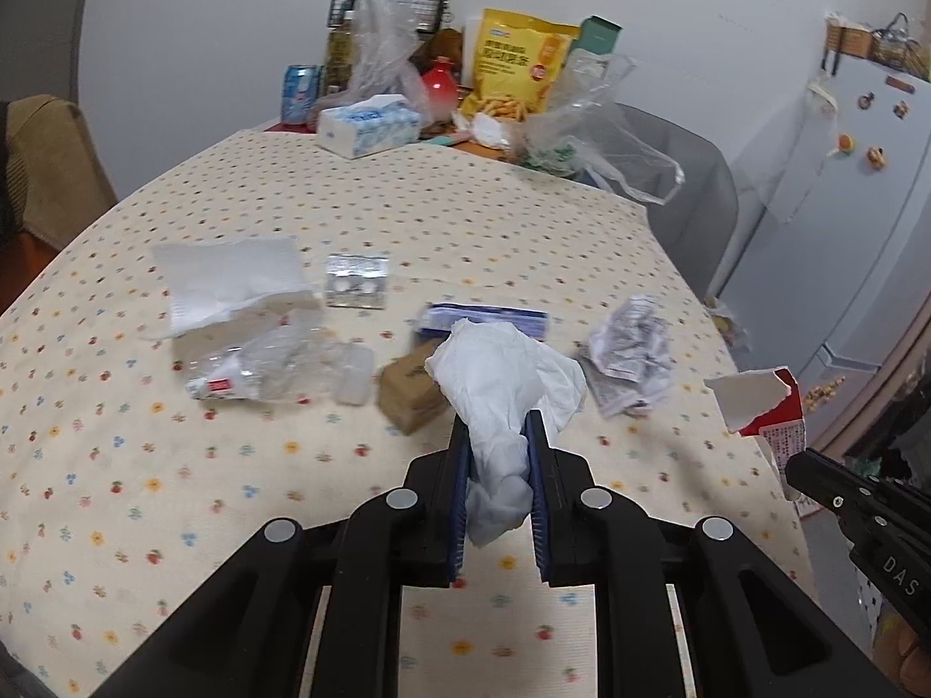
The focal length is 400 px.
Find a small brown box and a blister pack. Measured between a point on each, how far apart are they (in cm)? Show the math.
Small brown box: pixel (407, 391), depth ≈ 18.7 cm
Blister pack: pixel (357, 280), depth ≈ 25.3 cm
Difference across the image ≈ 7.8 cm
Depth difference = 25.3 - 18.7 = 6.6 cm
Distance = √(difference across the image² + depth difference²) = √(7.8² + 6.6²) = 10.2 cm
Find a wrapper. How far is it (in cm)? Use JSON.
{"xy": [764, 404], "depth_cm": 15.9}
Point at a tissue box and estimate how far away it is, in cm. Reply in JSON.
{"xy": [368, 127], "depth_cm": 47.7}
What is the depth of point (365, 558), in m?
0.057
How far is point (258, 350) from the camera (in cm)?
17.1
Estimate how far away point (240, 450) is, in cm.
16.4
